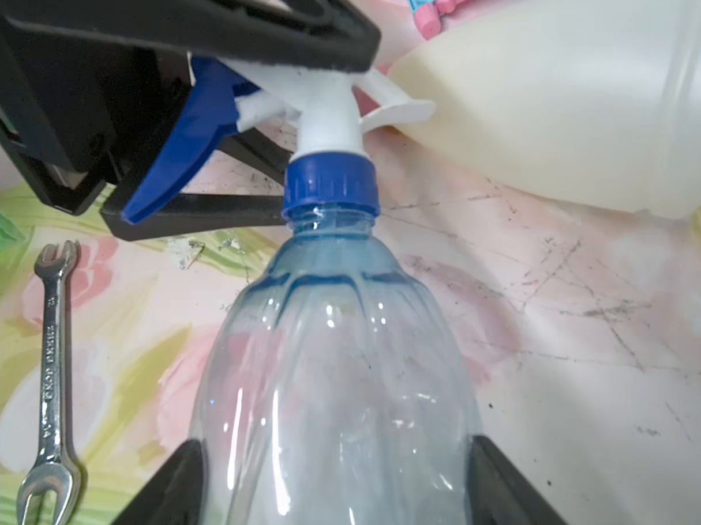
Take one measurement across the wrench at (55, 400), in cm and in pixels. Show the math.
Physical size: about 13.0 cm
Edges: (49, 490), (68, 240)
Size in pixels = sqrt((68 - 49)^2 + (490 - 240)^2) = 251 px
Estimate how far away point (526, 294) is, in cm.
17.4
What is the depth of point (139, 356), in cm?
20.5
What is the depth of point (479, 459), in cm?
8.8
